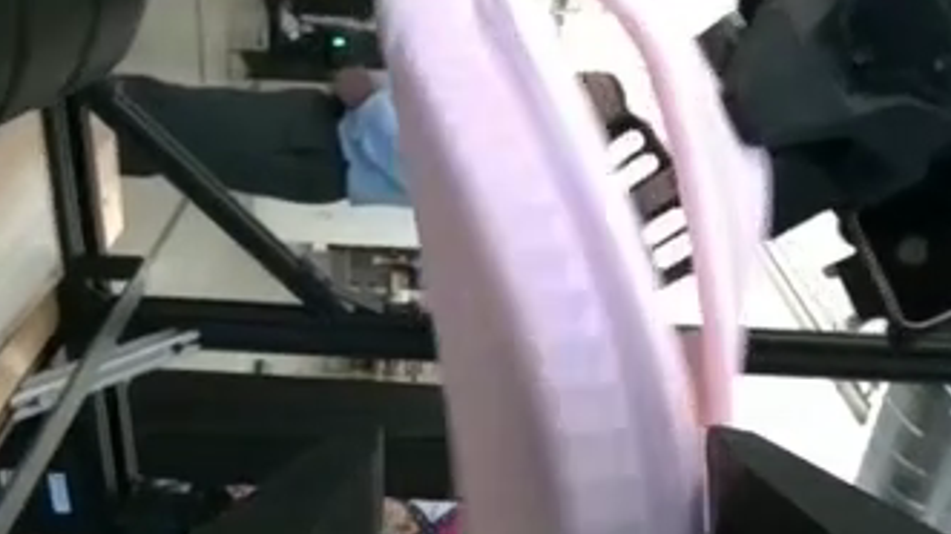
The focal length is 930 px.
wrist view, how much up or down to line the jaws with the pink slide in inches? Digits only. Positive means up.
+0.5

